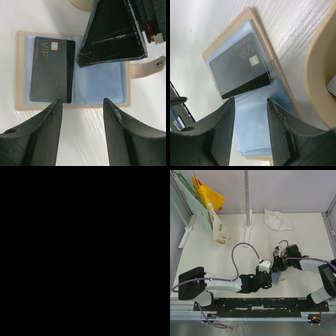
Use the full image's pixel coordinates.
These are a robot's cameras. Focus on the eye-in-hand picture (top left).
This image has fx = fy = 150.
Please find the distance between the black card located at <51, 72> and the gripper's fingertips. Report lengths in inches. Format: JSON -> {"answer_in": 2.9}
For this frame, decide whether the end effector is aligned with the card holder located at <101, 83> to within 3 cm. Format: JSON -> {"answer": false}
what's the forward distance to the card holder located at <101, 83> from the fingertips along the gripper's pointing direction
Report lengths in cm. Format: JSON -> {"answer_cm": 5.1}
